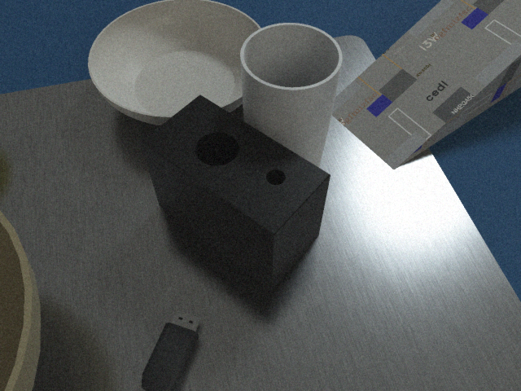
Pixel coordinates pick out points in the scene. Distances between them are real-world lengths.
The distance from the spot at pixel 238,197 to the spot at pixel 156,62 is 19.1 cm.
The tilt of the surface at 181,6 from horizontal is 76 deg.
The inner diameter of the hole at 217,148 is 2.4 cm.
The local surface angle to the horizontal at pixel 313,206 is 90 deg.
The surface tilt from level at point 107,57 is 54 deg.
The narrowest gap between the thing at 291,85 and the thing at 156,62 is 1.3 cm.
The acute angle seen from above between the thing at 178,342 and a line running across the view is 71 deg.
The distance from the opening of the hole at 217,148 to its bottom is 2.3 cm.
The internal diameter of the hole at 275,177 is 1.0 cm.
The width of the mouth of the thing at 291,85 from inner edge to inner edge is 5.1 cm.
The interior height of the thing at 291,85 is 9.1 cm.
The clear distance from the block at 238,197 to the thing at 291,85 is 0.5 cm.
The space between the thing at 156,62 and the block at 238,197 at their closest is 1.0 cm.
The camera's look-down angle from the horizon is 55 deg.
